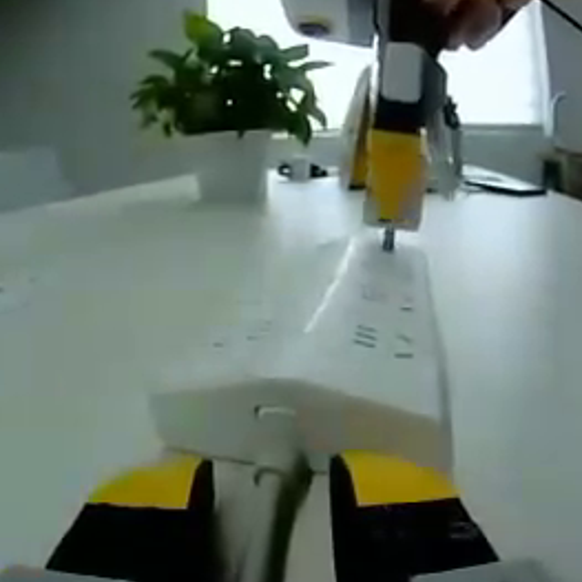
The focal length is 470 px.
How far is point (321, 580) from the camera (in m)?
0.093
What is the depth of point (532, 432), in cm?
13.9
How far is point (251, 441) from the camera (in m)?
0.140
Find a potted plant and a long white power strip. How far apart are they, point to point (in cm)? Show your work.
Potted plant: pixel (235, 87), depth ≈ 80.6 cm
Long white power strip: pixel (350, 361), depth ≈ 15.0 cm
Difference across the image ≈ 32.1 cm
Depth difference = 80.6 − 15.0 = 65.6 cm
Total distance = √(difference across the image² + depth difference²) = √(32.1² + 65.6²) = 73.0 cm
